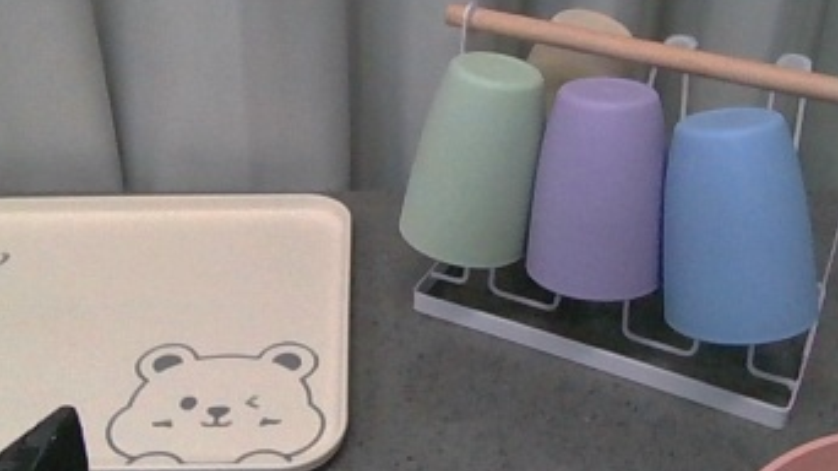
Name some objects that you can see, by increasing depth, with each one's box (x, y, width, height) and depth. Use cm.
blue cup: [664, 108, 157, 238]; 47.8 cm
purple cup: [527, 78, 139, 224]; 51.2 cm
green cup: [399, 52, 145, 215]; 54.3 cm
beige cup: [527, 7, 117, 106]; 57.5 cm

